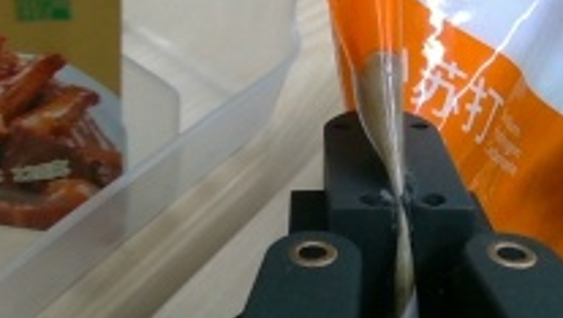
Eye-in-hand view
<question>Point (6, 96) is less than 0.08 m from camera, true? (Y/N)</question>
<answer>N</answer>
<question>Could you estimate how far point (88, 74) is from the camera?</question>
<answer>0.18 m</answer>
<question>What is the depth value of point (227, 139)?</question>
<answer>0.26 m</answer>
<question>Is point (360, 229) or is point (137, 199) the farther one from the camera?</question>
<answer>point (137, 199)</answer>
<question>From the camera, how far is point (251, 120)?</question>
<answer>0.28 m</answer>
<question>Give the depth of point (420, 183) relative to the camera.</question>
<answer>0.09 m</answer>
